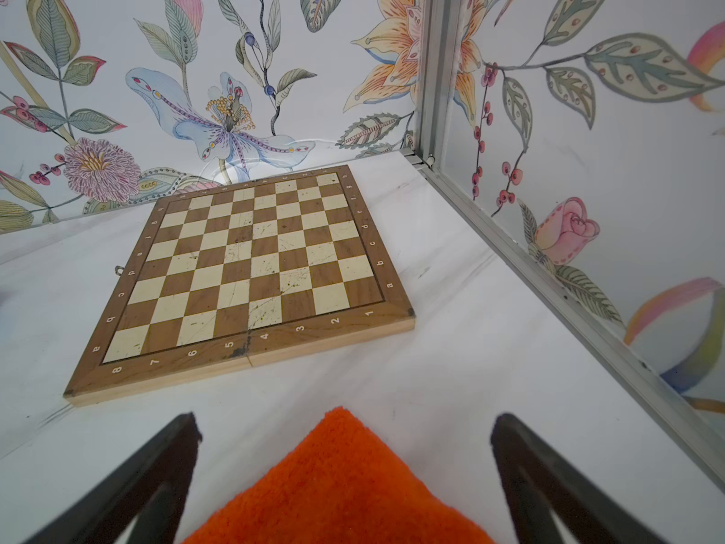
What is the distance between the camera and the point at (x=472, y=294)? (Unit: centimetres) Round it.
25 cm
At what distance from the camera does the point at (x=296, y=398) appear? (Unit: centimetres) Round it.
20 cm
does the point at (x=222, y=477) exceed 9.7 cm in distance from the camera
yes
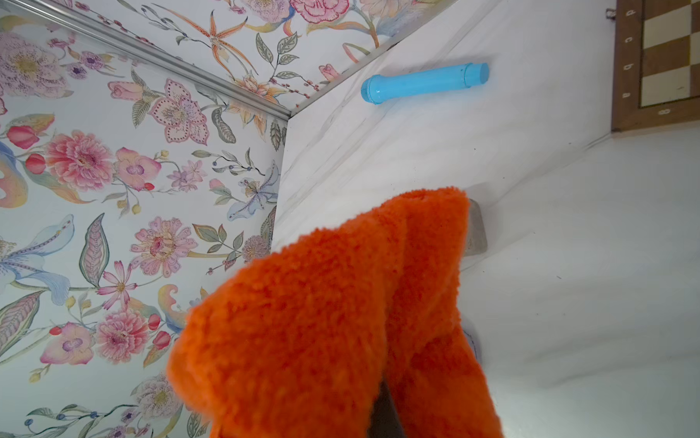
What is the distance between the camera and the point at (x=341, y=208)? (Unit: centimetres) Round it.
57 cm
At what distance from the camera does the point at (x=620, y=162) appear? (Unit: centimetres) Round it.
25 cm
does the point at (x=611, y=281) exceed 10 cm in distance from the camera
yes
